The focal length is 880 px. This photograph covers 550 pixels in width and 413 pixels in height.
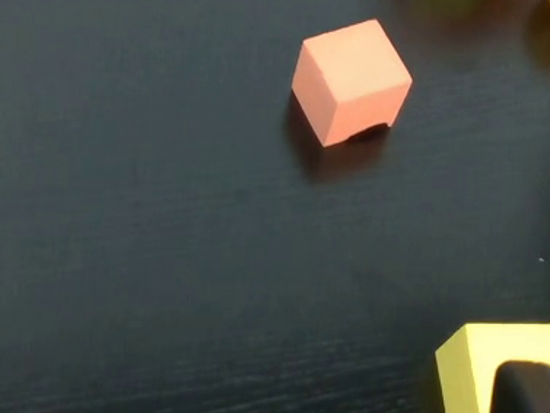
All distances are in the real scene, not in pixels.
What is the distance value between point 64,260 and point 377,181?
0.148 metres

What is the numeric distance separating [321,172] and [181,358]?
112mm

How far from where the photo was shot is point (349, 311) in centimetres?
37.9

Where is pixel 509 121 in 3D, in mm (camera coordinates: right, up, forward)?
(114, 41, 440)

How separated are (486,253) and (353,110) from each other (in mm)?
87

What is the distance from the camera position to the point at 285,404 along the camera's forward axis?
355mm

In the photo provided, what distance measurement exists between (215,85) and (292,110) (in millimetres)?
40

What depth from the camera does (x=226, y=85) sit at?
432 mm

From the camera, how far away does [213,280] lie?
37.8 centimetres

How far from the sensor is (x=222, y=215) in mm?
395

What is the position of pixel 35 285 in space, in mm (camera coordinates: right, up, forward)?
(-101, -33, 367)

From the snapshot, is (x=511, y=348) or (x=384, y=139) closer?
(x=511, y=348)

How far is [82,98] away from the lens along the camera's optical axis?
41.8 cm

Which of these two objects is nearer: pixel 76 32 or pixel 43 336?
pixel 43 336

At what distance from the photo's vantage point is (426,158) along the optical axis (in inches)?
16.69

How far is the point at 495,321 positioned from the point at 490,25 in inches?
6.66

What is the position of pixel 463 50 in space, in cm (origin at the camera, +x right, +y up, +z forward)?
(9.6, 8.0, 46.1)

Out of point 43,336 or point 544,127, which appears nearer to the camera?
point 43,336

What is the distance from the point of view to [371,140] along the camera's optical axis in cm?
42.5

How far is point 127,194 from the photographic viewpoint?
0.395 m

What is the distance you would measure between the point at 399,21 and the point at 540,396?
0.385m
